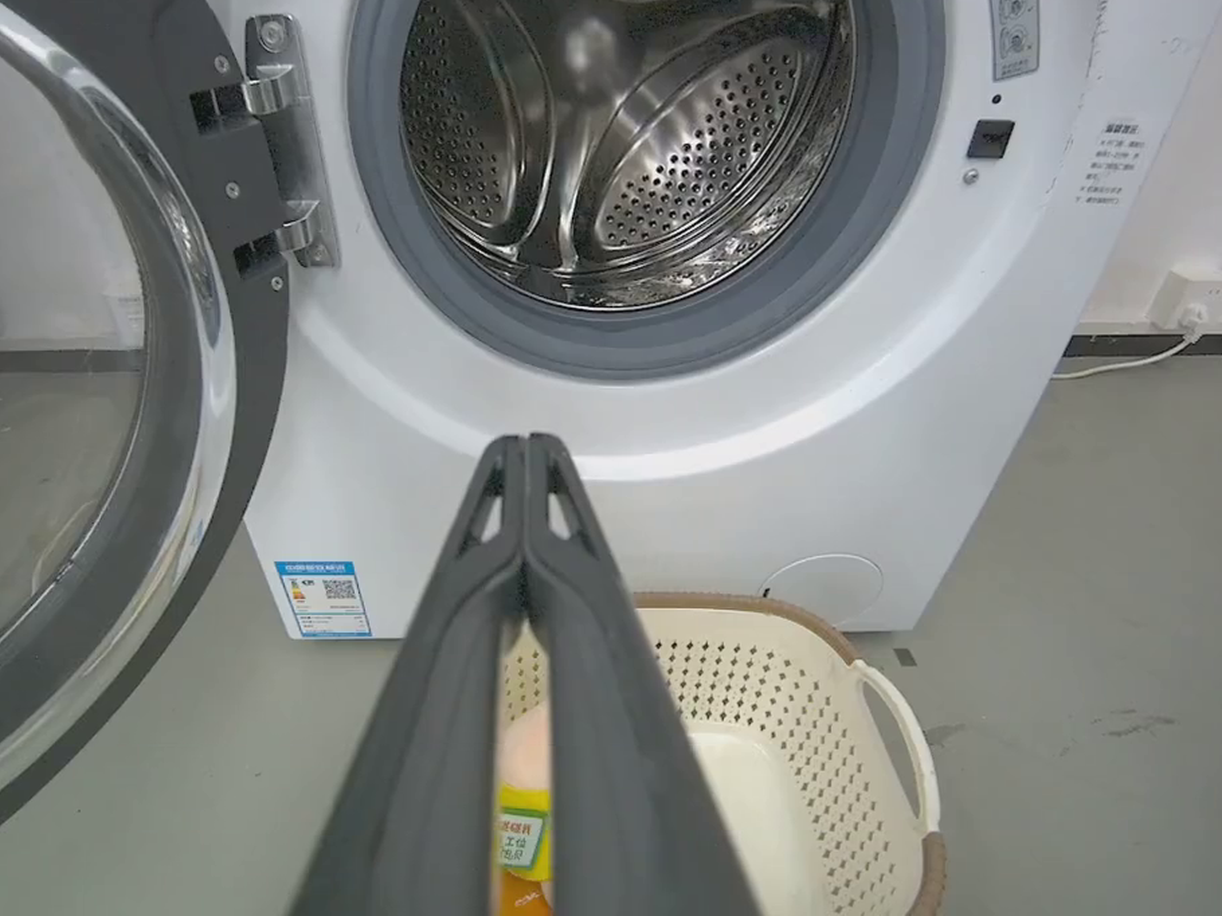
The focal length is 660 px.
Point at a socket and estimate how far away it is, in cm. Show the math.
Location: (1195, 286)
Opposite edges: (1176, 330), (1207, 268)
Size in pixels = sqrt((1207 - 1176)^2 + (330 - 268)^2) = 69 px
True size: about 10.2 cm
Depth = focal length * true size / size in pixels = 660 * 10.2 / 69 = 97.6 cm
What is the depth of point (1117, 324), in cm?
102.4
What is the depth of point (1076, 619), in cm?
66.6
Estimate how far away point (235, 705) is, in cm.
60.9
